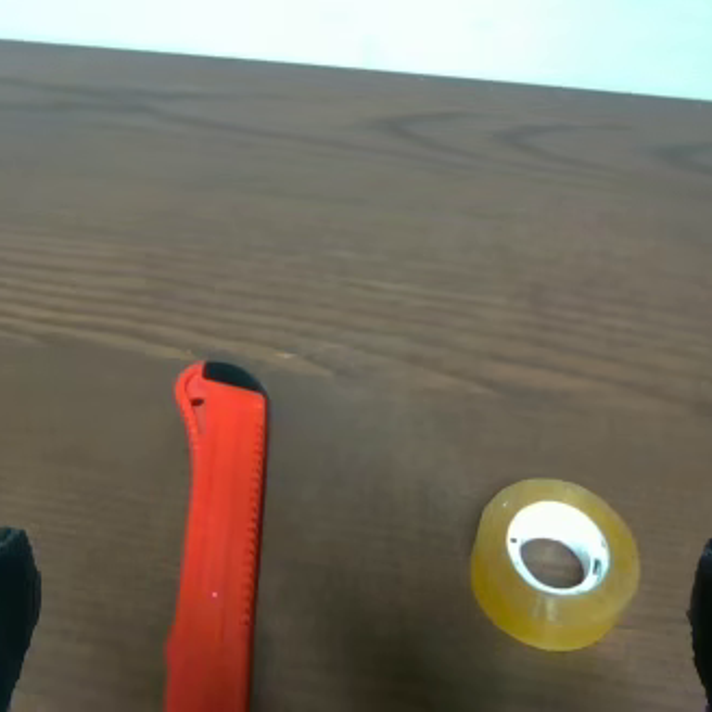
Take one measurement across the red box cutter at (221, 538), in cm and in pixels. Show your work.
True size ~ 2.5 cm
Edge pixels: (184, 537), (258, 539)
Size in pixels = sqrt((258 - 184)**2 + (539 - 537)**2) = 74 px
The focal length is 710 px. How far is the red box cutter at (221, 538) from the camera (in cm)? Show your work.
Depth = focal length * true size / size in pixels = 710 * 2.5 / 74 = 24.0 cm
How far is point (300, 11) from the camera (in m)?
0.543
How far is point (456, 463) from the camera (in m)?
0.285
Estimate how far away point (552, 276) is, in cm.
38.0
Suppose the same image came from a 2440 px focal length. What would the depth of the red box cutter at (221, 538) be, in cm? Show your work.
Depth = focal length * true size / size in pixels = 2440 * 2.5 / 74 = 82.4 cm
